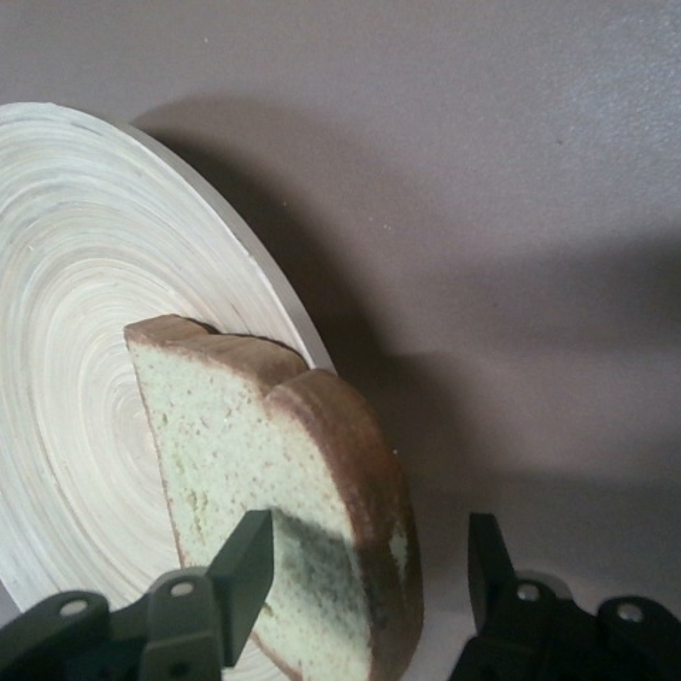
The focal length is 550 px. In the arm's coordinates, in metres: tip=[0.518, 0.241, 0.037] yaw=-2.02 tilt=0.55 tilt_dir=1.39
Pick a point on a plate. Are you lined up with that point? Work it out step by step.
Plate: pixel (88, 233)
Spot straight below the gripper: (373, 542)
Error right in the picture ≈ -0.156 m
Error up in the picture ≈ 0.087 m
Picture right, in the arm's axes = (cos(yaw), sin(yaw)) = (cos(-2.02), sin(-2.02)) = (-0.434, -0.901)
Picture up, in the arm's axes = (-sin(yaw), cos(yaw)) = (0.901, -0.434)
Move = error right × picture right + error up × picture up = -0.156 × (-0.434, -0.901) + 0.087 × (0.901, -0.434) = (0.146, 0.103) m
New position = tip + move = (0.518, 0.241) + (0.146, 0.103) = (0.664, 0.344) m
Distance to move = √(0.146² + 0.103²) = 0.179 m
Lined up (within 0.02 m)? 0.179 ≥ 0.02, so no
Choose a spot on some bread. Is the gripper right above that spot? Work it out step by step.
Bread: pixel (256, 432)
Spot straight below the gripper: (373, 542)
Error right in the picture ≈ -0.025 m
Error up in the picture ≈ 0.038 m
Picture right, in the arm's axes = (cos(yaw), sin(yaw)) = (cos(-2.02), sin(-2.02)) = (-0.434, -0.901)
Picture up, in the arm's axes = (-sin(yaw), cos(yaw)) = (0.901, -0.434)
Move = error right × picture right + error up × picture up = -0.025 × (-0.434, -0.901) + 0.038 × (0.901, -0.434) = (0.045, 0.006) m
New position = tip + move = (0.518, 0.241) + (0.045, 0.006) = (0.563, 0.247) m
Distance to move = √(0.045² + 0.006²) = 0.045 m
Lined up (within 0.02 m)? 0.045 ≥ 0.02, so no
